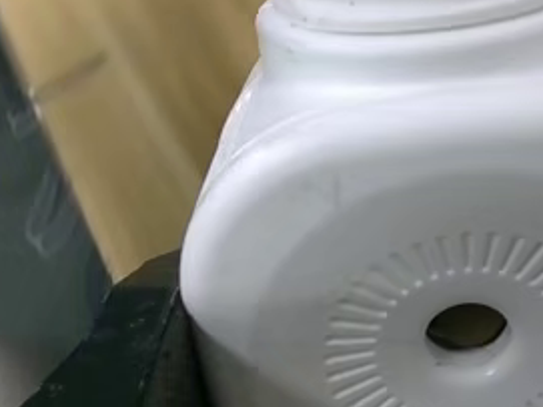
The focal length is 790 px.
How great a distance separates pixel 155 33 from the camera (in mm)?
432

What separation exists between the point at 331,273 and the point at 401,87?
0.061 ft

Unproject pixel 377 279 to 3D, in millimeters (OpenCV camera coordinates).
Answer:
(10, 7, 74)

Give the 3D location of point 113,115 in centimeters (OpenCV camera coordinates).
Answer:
(-7.8, -4.4, 40.5)

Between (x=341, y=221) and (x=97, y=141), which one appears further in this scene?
(x=97, y=141)

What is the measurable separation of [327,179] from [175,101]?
327 millimetres

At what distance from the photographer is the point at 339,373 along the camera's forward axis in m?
0.079

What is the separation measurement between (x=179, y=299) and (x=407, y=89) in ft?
0.107

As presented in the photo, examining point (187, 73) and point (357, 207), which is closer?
point (357, 207)

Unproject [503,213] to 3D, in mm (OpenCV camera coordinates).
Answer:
(21, 1, 68)

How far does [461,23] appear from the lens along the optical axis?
6.9cm

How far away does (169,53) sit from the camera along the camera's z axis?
0.416 m

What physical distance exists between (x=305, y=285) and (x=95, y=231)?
29.7 cm

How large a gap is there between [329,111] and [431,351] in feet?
0.087

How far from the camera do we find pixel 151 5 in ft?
1.476

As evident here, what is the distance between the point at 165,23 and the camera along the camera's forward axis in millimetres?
435

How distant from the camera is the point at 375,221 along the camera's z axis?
7.1 centimetres

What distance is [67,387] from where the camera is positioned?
0.070 metres

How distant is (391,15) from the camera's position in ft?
0.230

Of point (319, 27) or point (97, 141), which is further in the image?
point (97, 141)
